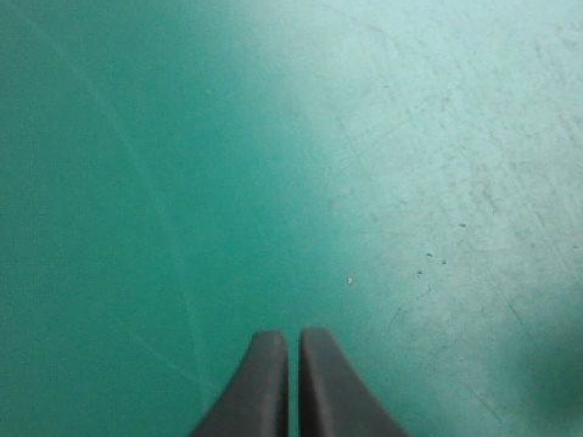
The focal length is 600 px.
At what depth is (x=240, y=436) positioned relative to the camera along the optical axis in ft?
0.26

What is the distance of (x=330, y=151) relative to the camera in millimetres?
449

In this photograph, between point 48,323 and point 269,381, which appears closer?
point 269,381

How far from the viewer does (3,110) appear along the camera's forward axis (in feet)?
1.76

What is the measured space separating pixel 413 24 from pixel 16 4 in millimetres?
371

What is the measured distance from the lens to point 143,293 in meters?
0.45

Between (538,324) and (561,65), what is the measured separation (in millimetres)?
182

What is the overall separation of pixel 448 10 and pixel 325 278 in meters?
0.22

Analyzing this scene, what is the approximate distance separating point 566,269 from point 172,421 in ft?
0.92

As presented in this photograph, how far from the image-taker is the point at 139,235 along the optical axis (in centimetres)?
46.9

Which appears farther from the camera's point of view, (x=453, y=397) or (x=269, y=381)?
(x=453, y=397)

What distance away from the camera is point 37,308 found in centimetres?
47.3

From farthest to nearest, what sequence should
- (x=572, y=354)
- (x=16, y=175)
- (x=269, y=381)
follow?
(x=16, y=175), (x=572, y=354), (x=269, y=381)

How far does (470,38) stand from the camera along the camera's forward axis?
448 mm

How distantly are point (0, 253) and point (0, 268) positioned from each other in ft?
0.04

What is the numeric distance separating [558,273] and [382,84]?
18.2 centimetres

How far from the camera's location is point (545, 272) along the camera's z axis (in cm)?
38.9

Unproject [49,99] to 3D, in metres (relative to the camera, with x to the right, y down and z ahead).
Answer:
(-0.212, -0.105, 0.528)

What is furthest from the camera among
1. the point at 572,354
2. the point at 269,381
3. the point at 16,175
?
the point at 16,175

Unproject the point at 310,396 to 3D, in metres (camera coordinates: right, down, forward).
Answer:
(0.003, 0.027, 0.093)

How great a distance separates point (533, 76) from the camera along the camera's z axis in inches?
16.83

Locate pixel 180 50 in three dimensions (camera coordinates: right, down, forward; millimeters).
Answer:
(-94, -142, 509)
